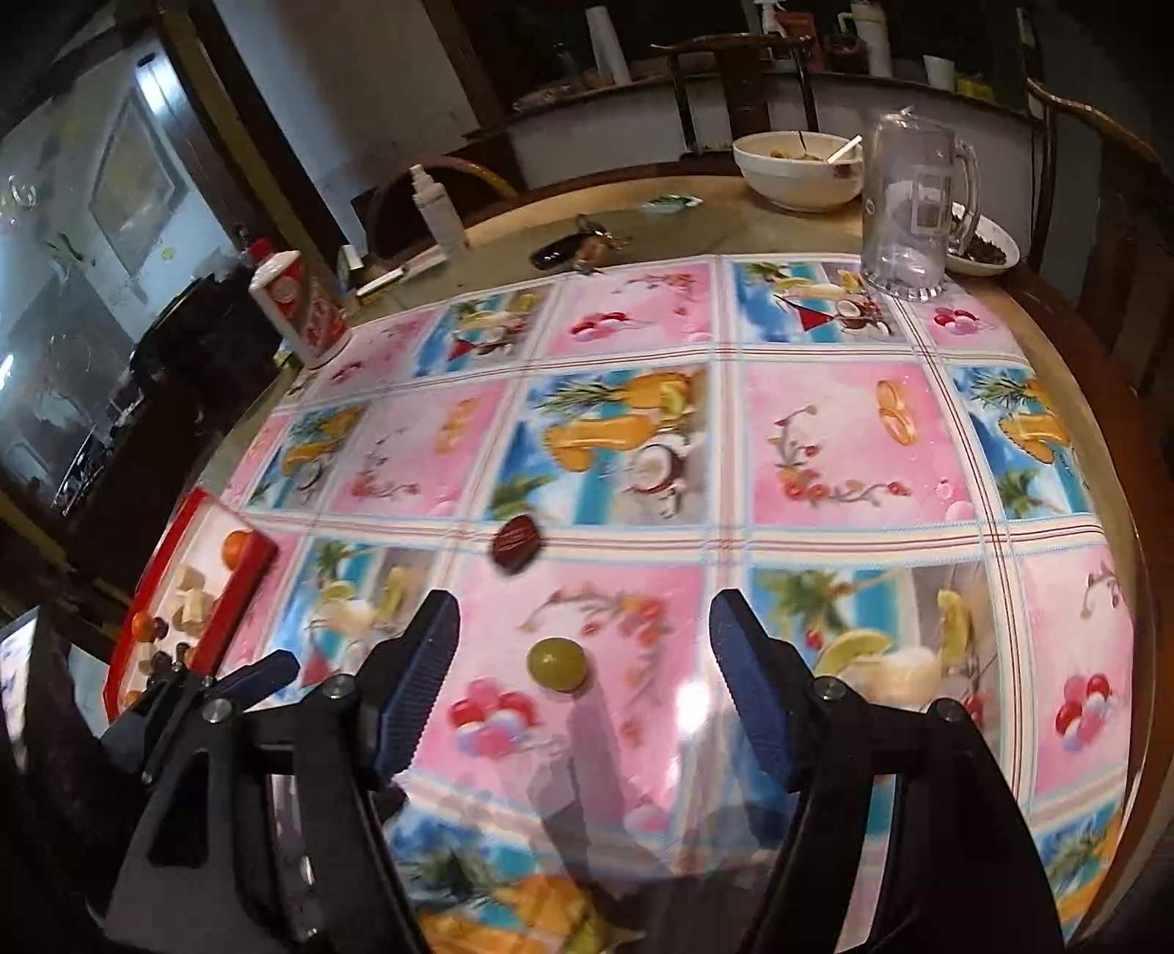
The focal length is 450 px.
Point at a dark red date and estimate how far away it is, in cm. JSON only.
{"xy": [516, 544], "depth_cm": 22.6}
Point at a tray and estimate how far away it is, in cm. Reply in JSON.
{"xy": [243, 588], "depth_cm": 27.3}
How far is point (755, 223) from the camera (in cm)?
40.4
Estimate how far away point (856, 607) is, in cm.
16.9
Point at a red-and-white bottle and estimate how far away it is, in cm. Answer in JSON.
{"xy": [301, 309], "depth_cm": 43.0}
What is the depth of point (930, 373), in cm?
22.6
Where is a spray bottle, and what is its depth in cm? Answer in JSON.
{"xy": [437, 206], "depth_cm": 53.5}
